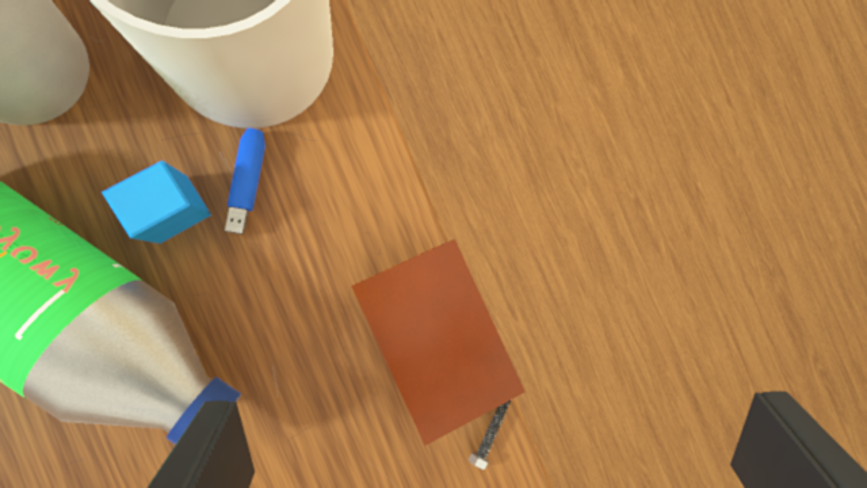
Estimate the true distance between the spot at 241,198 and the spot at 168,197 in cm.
3.4 centimeters

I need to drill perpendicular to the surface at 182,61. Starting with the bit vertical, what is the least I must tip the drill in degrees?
90 degrees

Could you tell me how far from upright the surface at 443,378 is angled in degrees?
90 degrees

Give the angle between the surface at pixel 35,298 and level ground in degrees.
20 degrees

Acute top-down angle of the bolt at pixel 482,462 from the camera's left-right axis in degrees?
64 degrees

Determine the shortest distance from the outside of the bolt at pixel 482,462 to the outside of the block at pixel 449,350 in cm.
1.0 centimeters

